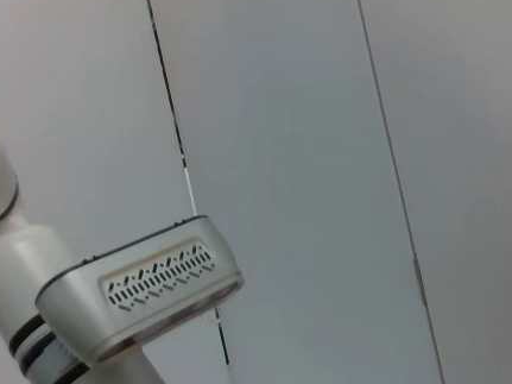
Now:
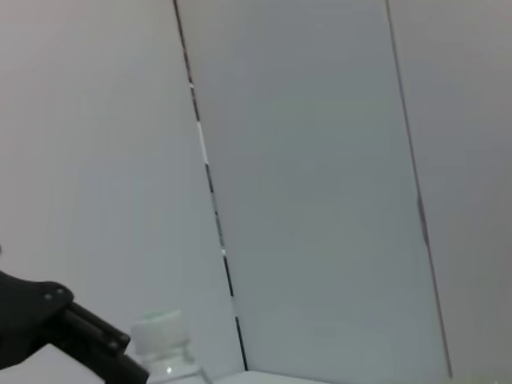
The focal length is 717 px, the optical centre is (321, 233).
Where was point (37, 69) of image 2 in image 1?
[32, 147]
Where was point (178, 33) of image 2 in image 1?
[170, 108]
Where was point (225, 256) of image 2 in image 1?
[220, 325]
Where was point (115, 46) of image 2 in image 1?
[109, 123]
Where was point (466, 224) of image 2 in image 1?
[463, 282]
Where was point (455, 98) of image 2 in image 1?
[446, 161]
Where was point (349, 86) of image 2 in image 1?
[341, 153]
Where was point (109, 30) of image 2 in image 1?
[103, 107]
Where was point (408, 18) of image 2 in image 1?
[396, 87]
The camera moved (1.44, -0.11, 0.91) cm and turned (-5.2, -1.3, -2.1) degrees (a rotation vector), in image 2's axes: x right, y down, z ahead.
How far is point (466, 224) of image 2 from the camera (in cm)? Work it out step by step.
Same point in image 1: (463, 282)
Lens distortion: small
Corrected for the turn = (463, 282) rotated by (5.2, 1.3, 2.1) degrees = (479, 222)
Disparity in x = 479 - 466 = 13 px
Pixels from centre = 479 - 321 = 158 px
Depth = (focal length × move right - pixels from centre × move ahead) / disparity = (717 × 1.44 - 158 × 0.91) / 13 = (1032.48 - 143.78) / 13 = 888.7 / 13 = 68.4 cm
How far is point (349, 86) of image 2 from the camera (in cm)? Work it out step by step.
Same point in image 1: (341, 153)
Lens distortion: small
Corrected for the turn = (341, 153) rotated by (5.2, 1.3, 2.1) degrees = (362, 87)
Disparity in x = 362 - 349 = 13 px
Pixels from centre = 362 - 321 = 41 px
Depth = (focal length × move right - pixels from centre × move ahead) / disparity = (717 × 1.44 - 41 × 0.91) / 13 = (1032.48 - 37.31) / 13 = 995.17 / 13 = 76.6 cm
